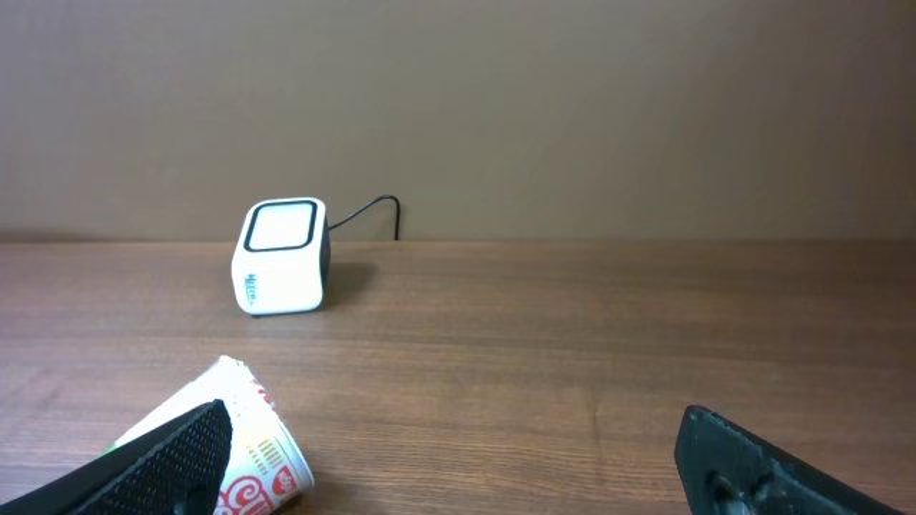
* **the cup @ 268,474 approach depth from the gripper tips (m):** 0.10
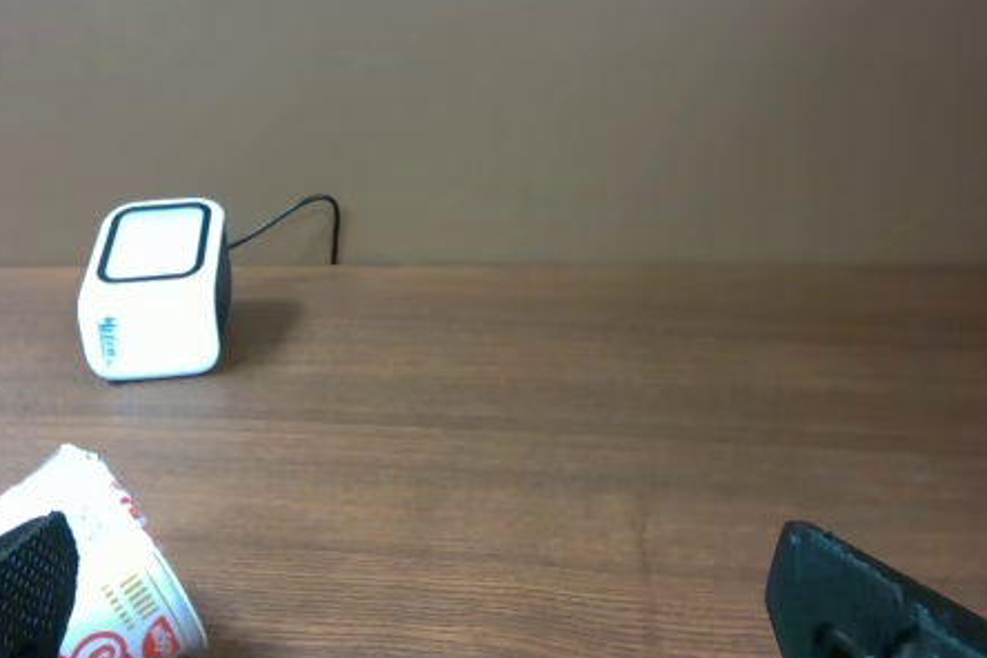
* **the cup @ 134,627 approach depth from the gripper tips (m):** 0.10
